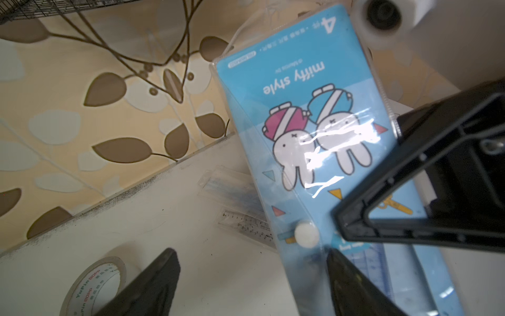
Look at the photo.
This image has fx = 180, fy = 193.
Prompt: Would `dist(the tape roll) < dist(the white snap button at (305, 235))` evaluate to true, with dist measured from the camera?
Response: no

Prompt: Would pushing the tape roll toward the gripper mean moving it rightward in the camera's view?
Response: yes

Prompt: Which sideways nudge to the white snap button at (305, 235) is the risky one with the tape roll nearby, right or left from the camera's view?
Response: left

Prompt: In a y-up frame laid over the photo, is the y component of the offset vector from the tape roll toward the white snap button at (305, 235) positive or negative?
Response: positive

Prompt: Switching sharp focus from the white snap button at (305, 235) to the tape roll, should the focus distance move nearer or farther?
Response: farther

